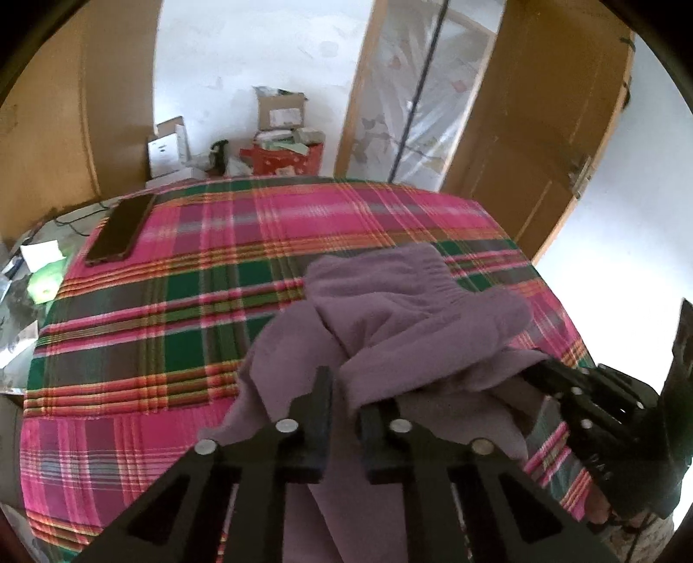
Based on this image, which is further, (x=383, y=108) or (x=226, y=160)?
(x=383, y=108)

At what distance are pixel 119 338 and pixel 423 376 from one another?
0.838 feet

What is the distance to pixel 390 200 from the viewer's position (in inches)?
17.05

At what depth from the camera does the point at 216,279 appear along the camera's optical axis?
0.821ft

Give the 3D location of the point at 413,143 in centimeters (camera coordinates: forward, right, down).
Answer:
(147.1, 46.1, -105.5)

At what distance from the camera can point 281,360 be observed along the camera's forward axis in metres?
0.153

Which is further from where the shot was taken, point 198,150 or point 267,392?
point 198,150

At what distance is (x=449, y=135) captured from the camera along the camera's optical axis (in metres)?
1.431

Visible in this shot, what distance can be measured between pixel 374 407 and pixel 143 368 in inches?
7.91

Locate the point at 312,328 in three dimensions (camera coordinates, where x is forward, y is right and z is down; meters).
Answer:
(0.165, -0.019, 0.015)

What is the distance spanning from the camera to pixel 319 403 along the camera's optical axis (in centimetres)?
8.8

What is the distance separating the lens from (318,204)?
375 millimetres

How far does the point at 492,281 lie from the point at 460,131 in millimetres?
1662

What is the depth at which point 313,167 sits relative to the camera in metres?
1.035

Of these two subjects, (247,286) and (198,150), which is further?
(198,150)

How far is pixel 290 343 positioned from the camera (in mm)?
160

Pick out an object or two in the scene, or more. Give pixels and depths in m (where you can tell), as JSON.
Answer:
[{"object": "dark phone", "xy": [121, 229], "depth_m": 0.260}, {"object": "mauve knitted garment", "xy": [403, 329]}, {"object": "red container", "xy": [281, 147], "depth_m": 0.885}, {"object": "wooden door", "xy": [541, 130]}]

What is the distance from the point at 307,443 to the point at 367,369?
0.044 m
